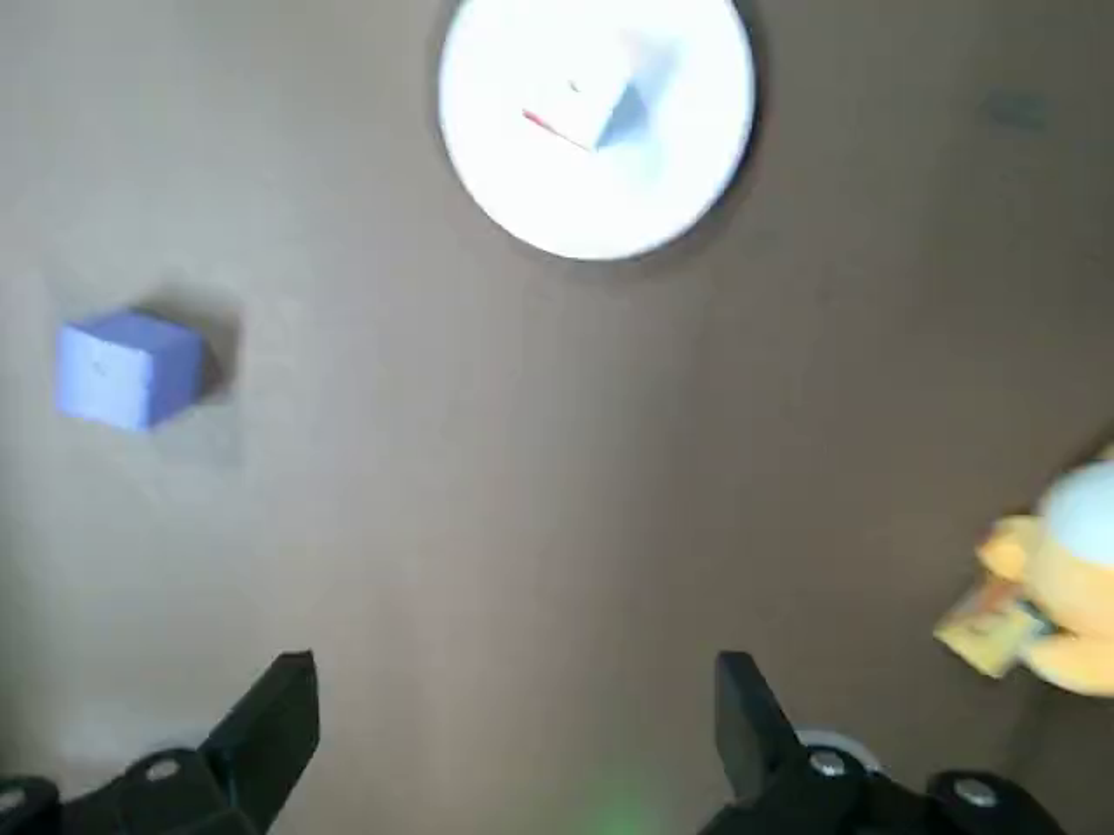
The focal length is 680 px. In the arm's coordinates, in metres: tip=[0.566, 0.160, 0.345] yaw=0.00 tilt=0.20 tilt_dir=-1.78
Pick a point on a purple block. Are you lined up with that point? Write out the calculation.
Purple block: at (127, 371)
Spot straight below the gripper: (568, 350)
Offset right in the image: about -0.281 m
Offset up in the image: about -0.002 m
Image right, in the arm's axes = (cos(yaw), sin(yaw)) = (cos(0.00), sin(0.00)) = (1.000, 0.000)
Image up, in the arm's axes = (-sin(yaw), cos(yaw)) = (0.000, 1.000)
Move = offset right * image right + offset up * image up = -0.281 * (1.000, 0.000) + (-0.002) * (0.000, 1.000) = (-0.281, -0.002) m
Goal = tip + move = (0.566, 0.160) + (-0.281, -0.002) = (0.285, 0.158) m
Distance to move = sqrt((-0.281)^2 + (-0.002)^2) = 0.281 m
Lined up (within 0.02 m)? 0.281 >= 0.02, so no
